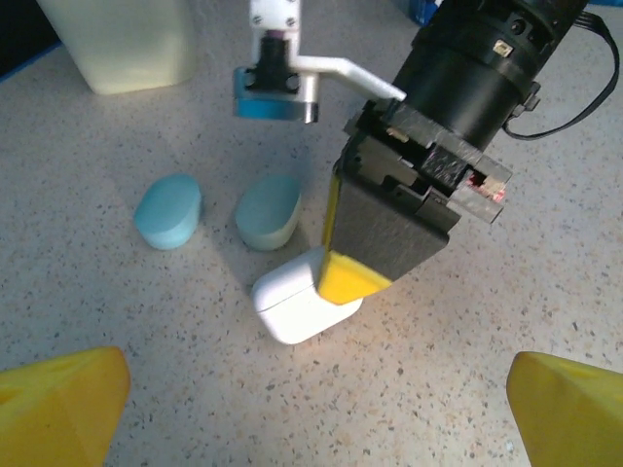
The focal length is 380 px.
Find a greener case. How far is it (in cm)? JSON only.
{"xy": [268, 210], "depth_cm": 26.1}
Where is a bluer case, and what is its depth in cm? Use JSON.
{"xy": [167, 210], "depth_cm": 26.6}
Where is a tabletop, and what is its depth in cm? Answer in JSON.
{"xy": [147, 332], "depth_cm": 23.8}
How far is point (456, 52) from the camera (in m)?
0.16
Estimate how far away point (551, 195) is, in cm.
28.9
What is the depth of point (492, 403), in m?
0.20
